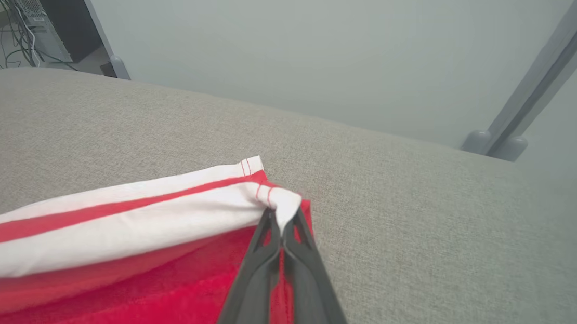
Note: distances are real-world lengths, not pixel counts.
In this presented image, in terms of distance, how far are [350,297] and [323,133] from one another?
7.29 inches

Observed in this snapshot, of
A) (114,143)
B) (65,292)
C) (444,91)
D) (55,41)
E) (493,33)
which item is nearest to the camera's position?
(65,292)

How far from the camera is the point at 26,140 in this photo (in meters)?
0.255

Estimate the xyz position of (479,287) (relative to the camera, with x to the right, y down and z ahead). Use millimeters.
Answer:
(126, 83, 162)

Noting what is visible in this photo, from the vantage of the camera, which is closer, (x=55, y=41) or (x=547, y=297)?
(x=547, y=297)

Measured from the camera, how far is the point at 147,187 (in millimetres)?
204

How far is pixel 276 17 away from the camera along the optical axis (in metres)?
0.514

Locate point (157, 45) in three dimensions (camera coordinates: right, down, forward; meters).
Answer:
(-0.324, -0.288, 0.647)

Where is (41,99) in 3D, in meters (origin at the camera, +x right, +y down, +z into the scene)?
(-0.326, -0.083, 0.325)

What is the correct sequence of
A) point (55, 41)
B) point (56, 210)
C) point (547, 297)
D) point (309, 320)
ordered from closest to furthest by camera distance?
point (309, 320) < point (547, 297) < point (56, 210) < point (55, 41)

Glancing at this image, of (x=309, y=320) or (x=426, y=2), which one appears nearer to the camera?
(x=309, y=320)

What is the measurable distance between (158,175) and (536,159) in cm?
67.1

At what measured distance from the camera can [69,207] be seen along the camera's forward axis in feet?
0.604

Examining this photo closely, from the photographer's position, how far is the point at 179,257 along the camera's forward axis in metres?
0.159

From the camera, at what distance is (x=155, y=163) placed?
0.233 meters

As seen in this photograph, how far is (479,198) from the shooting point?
22.5cm

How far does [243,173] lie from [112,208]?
4.01 inches

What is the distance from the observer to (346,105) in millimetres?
575

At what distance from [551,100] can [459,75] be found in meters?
0.157

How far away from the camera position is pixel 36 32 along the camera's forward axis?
41.77 inches

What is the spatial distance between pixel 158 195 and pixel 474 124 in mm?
566

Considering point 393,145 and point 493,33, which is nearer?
point 393,145

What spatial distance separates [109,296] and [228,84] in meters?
0.576
